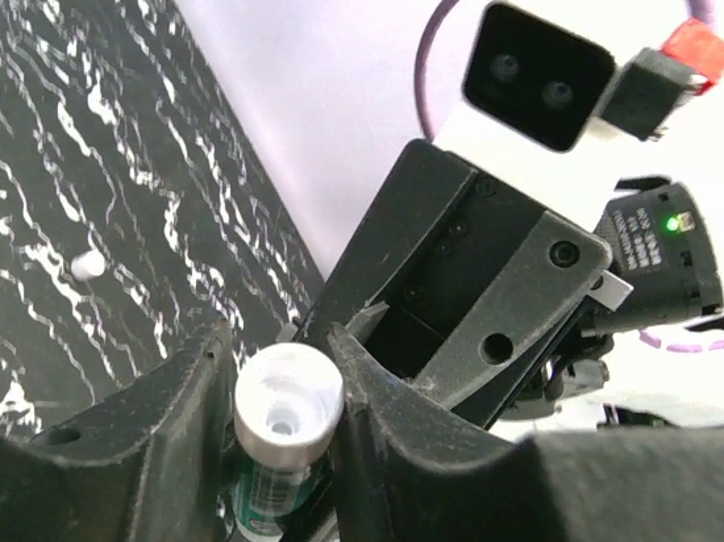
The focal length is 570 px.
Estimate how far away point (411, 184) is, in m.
0.175
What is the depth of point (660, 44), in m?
0.151
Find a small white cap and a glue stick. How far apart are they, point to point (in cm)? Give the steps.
Small white cap: pixel (88, 265), depth ≈ 49.5 cm
Glue stick: pixel (290, 380), depth ≈ 10.4 cm
Gap across the image ≈ 17.0 cm
Depth gap = 49.5 − 10.4 = 39.1 cm
Straight-line distance = √(gap across the image² + depth gap²) = √(17.0² + 39.1²) = 42.6 cm
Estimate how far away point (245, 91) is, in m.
0.802
